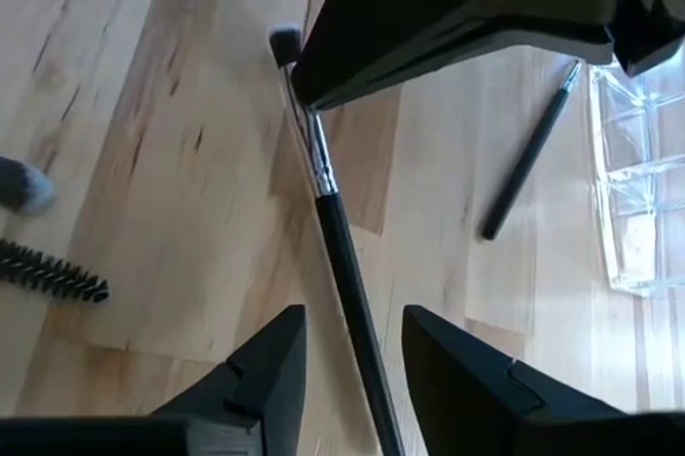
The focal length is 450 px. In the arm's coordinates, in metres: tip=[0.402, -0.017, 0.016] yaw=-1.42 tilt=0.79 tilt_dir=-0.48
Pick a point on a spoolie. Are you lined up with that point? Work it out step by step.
Spoolie: at (45, 273)
Spot straight below the gripper: (310, 328)
Offset right in the picture ≈ -0.069 m
Offset up in the picture ≈ 0.008 m
Picture right, in the arm's axes = (cos(yaw), sin(yaw)) = (cos(-1.42), sin(-1.42)) = (0.150, -0.989)
Picture up, in the arm's axes = (-sin(yaw), cos(yaw)) = (0.989, 0.150)
Move = offset right × picture right + offset up × picture up = -0.069 × (0.150, -0.989) + 0.008 × (0.989, 0.150) = (-0.002, 0.069) m
Target = tip + move = (0.402, -0.017) + (-0.002, 0.069) = (0.400, 0.052) m
Length of the move = √((-0.002)² + 0.069²) = 0.069 m
Lined up (within 0.02 m)? 0.069 ≥ 0.02, so no
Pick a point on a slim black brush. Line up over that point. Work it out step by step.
Slim black brush: at (340, 278)
Spot straight below the gripper: (310, 328)
Offset right in the picture ≈ 0.006 m
Offset up in the picture ≈ 0.014 m
Picture right, in the arm's axes = (cos(yaw), sin(yaw)) = (cos(-1.42), sin(-1.42)) = (0.150, -0.989)
Picture up, in the arm's axes = (-sin(yaw), cos(yaw)) = (0.989, 0.150)
Move = offset right × picture right + offset up × picture up = 0.006 × (0.150, -0.989) + 0.014 × (0.989, 0.150) = (0.015, -0.004) m
Target = tip + move = (0.402, -0.017) + (0.015, -0.004) = (0.417, -0.021) m
Length of the move = √(0.015² + (-0.004)²) = 0.016 m
Lined up already (within 0.02 m)? 0.016 < 0.02, so yes
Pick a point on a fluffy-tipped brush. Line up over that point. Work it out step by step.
Fluffy-tipped brush: at (3, 177)
Spot straight below the gripper: (310, 328)
Offset right in the picture ≈ -0.079 m
Offset up in the picture ≈ 0.027 m
Picture right, in the arm's axes = (cos(yaw), sin(yaw)) = (cos(-1.42), sin(-1.42)) = (0.150, -0.989)
Picture up, in the arm's axes = (-sin(yaw), cos(yaw)) = (0.989, 0.150)
Move = offset right × picture right + offset up × picture up = -0.079 × (0.150, -0.989) + 0.027 × (0.989, 0.150) = (0.015, 0.082) m
Target = tip + move = (0.402, -0.017) + (0.015, 0.082) = (0.417, 0.065) m
Length of the move = √(0.015² + 0.082²) = 0.083 m
Lined up already (within 0.02 m)? 0.083 ≥ 0.02, so no
